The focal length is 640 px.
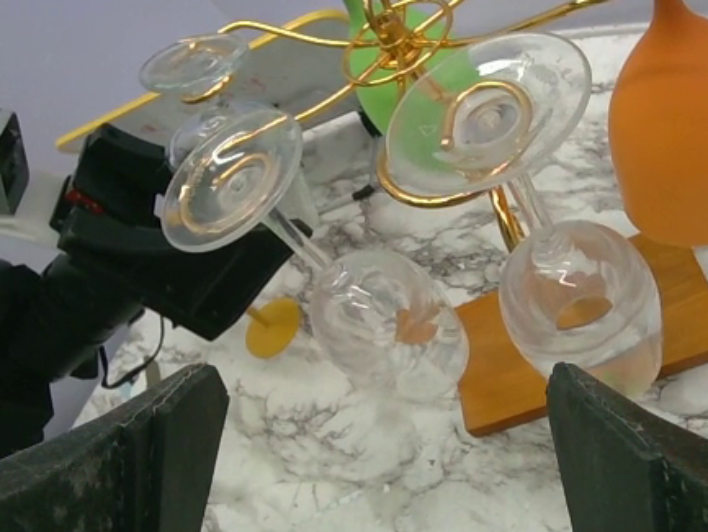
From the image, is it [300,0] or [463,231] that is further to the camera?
[300,0]

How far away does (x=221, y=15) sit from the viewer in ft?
3.31

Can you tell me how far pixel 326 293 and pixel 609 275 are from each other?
13.2cm

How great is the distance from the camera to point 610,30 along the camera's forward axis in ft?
2.26

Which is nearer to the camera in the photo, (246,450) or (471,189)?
(471,189)

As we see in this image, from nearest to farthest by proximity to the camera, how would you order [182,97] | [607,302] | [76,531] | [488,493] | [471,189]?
[76,531], [471,189], [607,302], [182,97], [488,493]

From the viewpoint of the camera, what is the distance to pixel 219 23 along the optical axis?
1.01 metres

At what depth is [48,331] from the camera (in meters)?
0.38

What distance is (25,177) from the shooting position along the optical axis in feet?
1.15

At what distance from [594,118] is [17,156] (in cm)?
51.5

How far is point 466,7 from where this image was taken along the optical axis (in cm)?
78.0

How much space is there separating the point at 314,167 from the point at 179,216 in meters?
0.60

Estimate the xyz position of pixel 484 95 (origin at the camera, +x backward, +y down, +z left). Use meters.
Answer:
(-0.210, -0.056, -0.043)

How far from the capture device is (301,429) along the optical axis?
62.8cm

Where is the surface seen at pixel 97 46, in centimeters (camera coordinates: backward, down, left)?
(-87.4, -28.5, 33.3)

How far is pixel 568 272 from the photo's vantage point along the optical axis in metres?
0.27

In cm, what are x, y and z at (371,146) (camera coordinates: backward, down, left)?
(-80.9, -14.8, -2.4)

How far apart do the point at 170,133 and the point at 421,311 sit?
0.50 metres

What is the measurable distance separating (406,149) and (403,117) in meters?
0.01

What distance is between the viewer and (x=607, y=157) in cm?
60.0

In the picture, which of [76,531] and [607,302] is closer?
[76,531]

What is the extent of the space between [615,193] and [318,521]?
15.69 inches

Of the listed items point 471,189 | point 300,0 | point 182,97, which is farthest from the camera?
point 300,0
